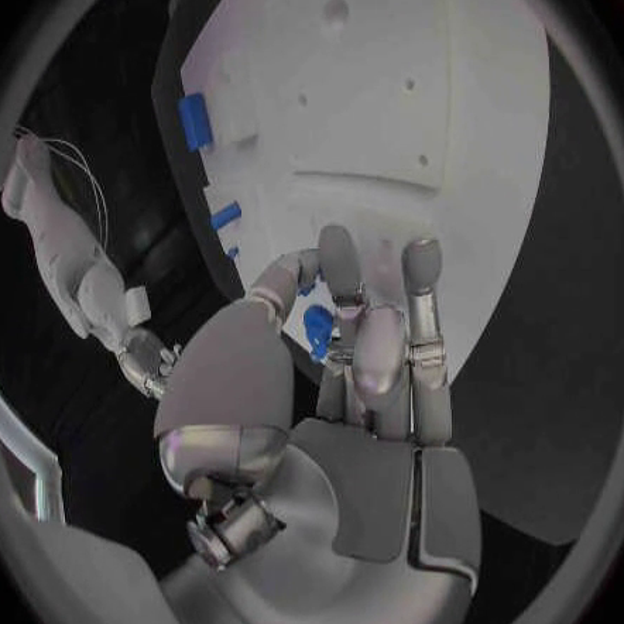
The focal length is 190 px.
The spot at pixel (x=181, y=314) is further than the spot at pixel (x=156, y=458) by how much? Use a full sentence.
The depth offset of the spot at pixel (x=181, y=314) relative to the spot at pixel (x=156, y=458) is 54.8 centimetres.
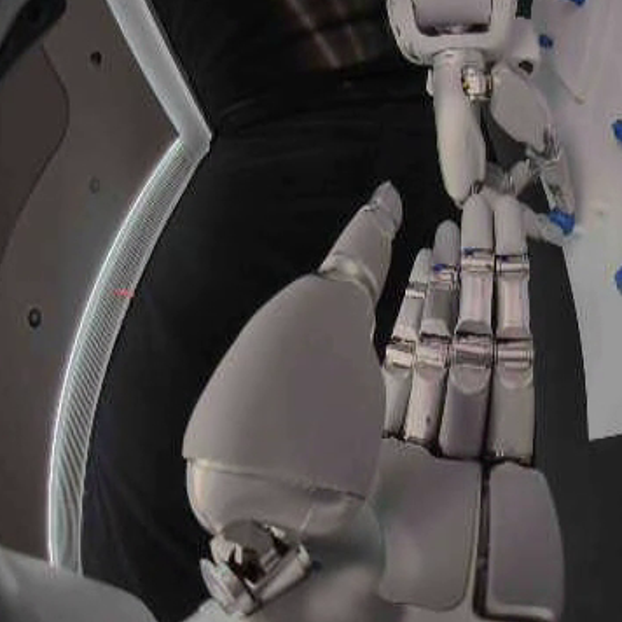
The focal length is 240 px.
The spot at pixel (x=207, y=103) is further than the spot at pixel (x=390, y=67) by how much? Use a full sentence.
The depth offset of the spot at pixel (x=207, y=103) relative to the spot at pixel (x=390, y=67) is 40.1 centimetres.
